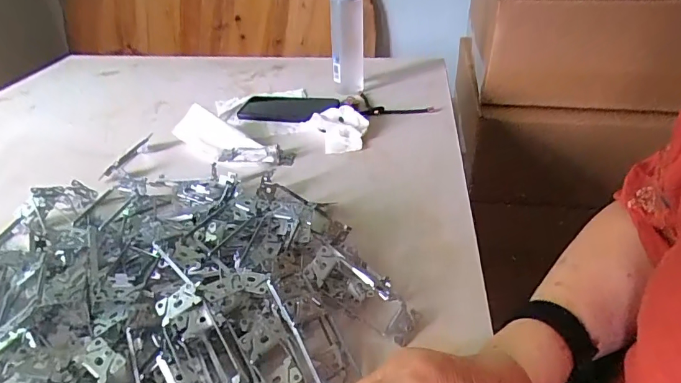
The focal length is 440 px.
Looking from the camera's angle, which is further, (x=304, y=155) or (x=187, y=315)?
(x=304, y=155)

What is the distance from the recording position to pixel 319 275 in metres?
0.380

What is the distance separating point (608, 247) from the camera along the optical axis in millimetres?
350

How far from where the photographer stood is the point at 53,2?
5.145 ft

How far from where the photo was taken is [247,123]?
2.335 feet

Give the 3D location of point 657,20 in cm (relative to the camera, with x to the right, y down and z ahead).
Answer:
(59.4, -32.1, 82.1)

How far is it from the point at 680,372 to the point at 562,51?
2.487 feet

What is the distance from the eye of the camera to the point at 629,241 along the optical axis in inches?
13.82

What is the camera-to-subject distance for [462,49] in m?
1.038

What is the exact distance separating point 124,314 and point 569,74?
0.857m

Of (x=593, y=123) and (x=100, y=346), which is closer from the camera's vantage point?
(x=100, y=346)

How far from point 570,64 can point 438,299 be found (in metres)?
0.652

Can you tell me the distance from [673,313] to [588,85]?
2.530ft

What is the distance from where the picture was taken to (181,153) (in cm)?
63.9

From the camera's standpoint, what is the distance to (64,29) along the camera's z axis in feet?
5.278

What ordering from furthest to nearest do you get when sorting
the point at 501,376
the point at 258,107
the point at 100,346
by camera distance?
the point at 258,107 → the point at 100,346 → the point at 501,376

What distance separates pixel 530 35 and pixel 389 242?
54.7 centimetres

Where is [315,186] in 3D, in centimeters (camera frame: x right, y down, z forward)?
(-3.1, -0.7, 55.6)

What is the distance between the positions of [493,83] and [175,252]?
26.44 inches

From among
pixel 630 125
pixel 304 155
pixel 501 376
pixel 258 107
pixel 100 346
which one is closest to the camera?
pixel 501 376

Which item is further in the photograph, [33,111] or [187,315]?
[33,111]

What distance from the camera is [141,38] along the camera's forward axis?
161.0cm

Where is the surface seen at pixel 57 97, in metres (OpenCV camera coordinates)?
(-0.538, -0.179, 0.831)
